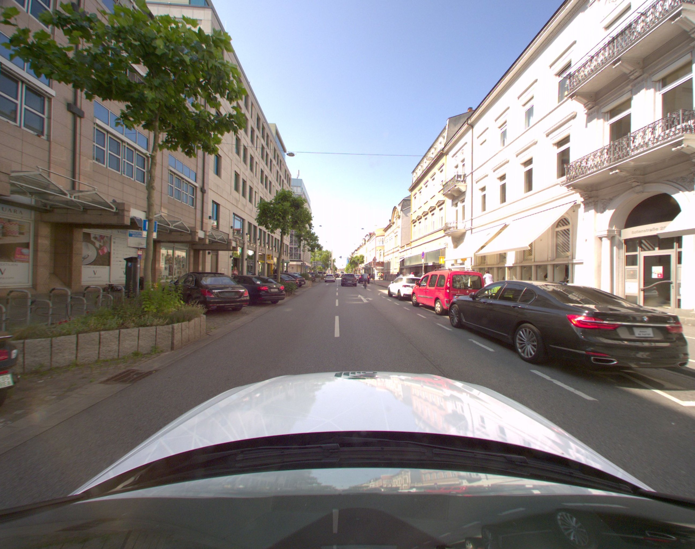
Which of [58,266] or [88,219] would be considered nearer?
[88,219]

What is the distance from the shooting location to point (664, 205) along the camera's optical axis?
31.4 ft

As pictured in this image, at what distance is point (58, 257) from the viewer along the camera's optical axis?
39.3ft

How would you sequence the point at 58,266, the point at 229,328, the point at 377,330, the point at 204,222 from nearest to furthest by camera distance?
the point at 377,330 < the point at 229,328 < the point at 58,266 < the point at 204,222

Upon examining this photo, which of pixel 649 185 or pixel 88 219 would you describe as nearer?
pixel 649 185

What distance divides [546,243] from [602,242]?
291 cm

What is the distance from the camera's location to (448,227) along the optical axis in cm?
2360

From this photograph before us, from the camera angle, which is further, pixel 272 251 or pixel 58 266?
pixel 272 251

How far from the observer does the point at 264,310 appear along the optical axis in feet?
36.4

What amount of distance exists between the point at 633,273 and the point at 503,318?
9.64 meters

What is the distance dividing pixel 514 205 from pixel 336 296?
12875mm

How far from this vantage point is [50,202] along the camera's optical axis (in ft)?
35.1

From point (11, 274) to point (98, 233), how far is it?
411cm

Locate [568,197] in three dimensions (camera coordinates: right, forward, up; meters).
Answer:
(10.60, 12.72, 3.67)

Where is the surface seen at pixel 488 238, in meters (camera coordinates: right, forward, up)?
(9.03, 17.24, 2.22)

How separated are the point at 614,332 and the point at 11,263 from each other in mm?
17989

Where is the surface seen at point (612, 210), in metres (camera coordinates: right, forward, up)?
(10.70, 10.71, 2.52)

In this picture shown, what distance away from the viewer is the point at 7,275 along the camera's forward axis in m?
9.85

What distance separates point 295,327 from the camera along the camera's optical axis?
296 inches

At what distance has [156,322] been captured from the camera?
5.24 meters

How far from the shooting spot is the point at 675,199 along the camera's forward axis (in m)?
8.67

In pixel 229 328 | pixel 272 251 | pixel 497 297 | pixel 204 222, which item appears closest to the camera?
pixel 497 297

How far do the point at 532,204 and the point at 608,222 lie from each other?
14.8ft
